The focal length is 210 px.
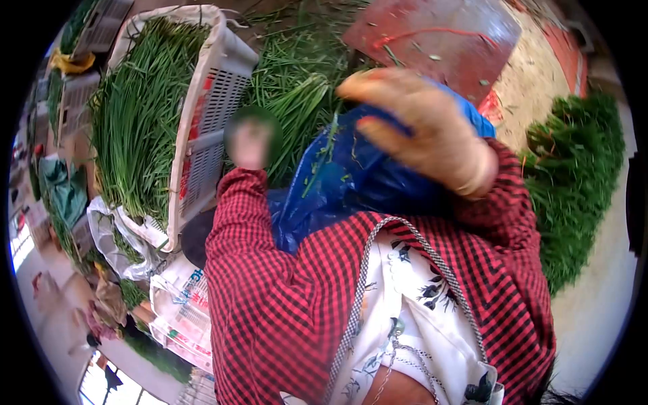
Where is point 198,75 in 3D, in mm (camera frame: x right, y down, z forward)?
(-251, -254, 287)

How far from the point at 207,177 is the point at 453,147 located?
2.220 ft

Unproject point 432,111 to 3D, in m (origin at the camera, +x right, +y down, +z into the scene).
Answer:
(0.081, -0.073, 0.133)

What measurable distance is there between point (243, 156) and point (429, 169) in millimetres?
415

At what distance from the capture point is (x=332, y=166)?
1.437 ft

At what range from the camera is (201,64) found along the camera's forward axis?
0.277 meters

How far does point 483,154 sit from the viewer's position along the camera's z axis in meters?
0.147

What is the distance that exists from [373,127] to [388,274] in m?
0.144

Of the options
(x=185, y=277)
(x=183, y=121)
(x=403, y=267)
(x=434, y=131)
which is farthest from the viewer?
(x=185, y=277)

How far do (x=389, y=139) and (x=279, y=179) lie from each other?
55.1 cm

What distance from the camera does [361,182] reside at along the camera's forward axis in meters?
0.341

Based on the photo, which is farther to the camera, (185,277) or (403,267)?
(185,277)

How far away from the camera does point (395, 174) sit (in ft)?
1.011

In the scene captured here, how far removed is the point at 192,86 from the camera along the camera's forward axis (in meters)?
0.298

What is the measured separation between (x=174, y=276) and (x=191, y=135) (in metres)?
0.624

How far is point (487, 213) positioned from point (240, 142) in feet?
1.523

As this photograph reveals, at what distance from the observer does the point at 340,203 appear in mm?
348

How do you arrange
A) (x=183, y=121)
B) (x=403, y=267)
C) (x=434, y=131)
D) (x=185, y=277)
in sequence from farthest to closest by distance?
(x=185, y=277) → (x=183, y=121) → (x=403, y=267) → (x=434, y=131)

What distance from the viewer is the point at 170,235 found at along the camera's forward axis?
1.497ft

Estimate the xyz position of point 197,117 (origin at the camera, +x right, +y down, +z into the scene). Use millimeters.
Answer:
(-302, -205, 381)

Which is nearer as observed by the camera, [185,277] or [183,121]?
[183,121]

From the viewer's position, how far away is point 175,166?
36.9 cm
